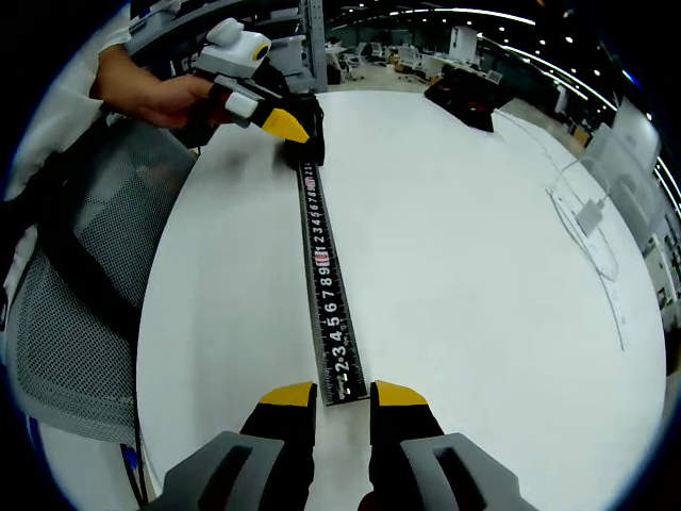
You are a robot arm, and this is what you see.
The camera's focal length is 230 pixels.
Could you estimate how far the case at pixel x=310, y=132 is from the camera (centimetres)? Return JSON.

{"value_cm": 21.6}

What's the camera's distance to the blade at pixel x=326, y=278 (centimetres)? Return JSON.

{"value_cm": 16.4}

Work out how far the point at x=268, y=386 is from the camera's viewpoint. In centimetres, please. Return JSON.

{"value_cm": 13.3}

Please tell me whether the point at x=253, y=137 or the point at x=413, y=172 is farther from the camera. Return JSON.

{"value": "point at x=253, y=137"}

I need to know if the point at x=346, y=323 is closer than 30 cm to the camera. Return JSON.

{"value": true}

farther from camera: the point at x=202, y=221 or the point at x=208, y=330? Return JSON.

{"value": "point at x=202, y=221"}

